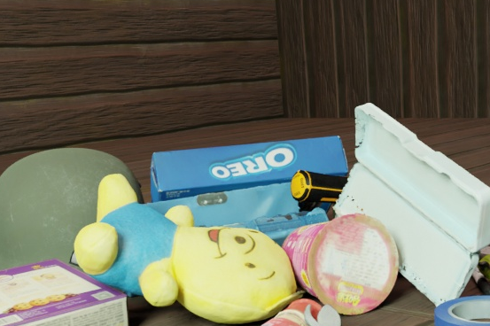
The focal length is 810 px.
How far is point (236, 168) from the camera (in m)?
1.038
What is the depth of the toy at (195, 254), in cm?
77.8
